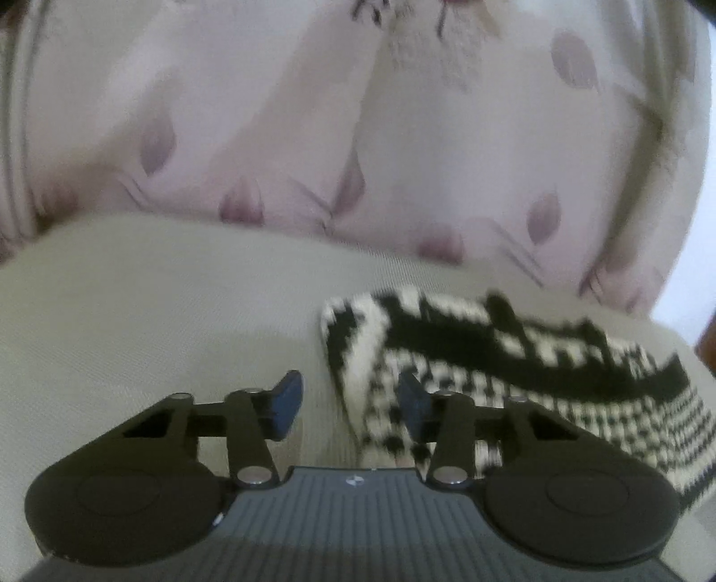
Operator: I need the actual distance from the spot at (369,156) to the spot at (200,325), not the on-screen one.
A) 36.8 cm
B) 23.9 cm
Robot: B)
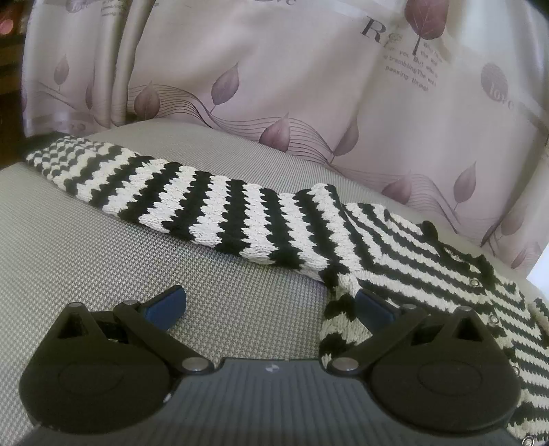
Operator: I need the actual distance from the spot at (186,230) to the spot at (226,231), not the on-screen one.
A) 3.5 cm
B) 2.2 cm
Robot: A)
